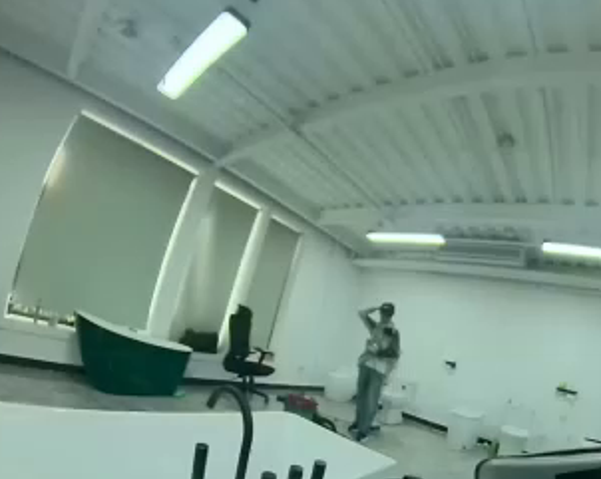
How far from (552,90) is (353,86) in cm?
167.2

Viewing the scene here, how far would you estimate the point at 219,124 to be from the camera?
4.099 metres

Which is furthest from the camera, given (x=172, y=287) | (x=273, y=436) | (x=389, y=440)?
(x=172, y=287)

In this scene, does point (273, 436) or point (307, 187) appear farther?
point (307, 187)

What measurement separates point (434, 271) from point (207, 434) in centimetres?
513.1

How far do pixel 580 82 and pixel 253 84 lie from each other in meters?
2.828

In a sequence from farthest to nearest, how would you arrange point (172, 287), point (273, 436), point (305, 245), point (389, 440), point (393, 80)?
1. point (305, 245)
2. point (172, 287)
3. point (389, 440)
4. point (393, 80)
5. point (273, 436)

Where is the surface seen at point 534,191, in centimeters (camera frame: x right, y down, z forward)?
(259.4, -71.7, 286.2)

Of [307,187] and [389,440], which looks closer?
[389,440]

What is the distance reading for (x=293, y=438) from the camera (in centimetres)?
159.9

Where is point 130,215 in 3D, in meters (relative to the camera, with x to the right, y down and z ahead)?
(-2.289, -0.396, 4.152)

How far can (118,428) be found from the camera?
1126 millimetres

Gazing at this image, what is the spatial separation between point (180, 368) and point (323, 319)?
3149 mm

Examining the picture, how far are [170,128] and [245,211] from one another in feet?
5.759

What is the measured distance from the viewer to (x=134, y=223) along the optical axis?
4180 mm

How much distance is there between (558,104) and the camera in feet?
6.018

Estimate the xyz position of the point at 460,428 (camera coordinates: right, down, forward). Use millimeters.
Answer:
(2175, 2626, 3221)

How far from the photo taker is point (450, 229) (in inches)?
178.94

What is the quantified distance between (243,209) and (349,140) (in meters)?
2.351

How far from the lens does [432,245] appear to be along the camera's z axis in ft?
17.018

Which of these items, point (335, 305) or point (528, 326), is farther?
point (335, 305)

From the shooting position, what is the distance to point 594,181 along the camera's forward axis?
2207mm

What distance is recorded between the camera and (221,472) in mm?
1329
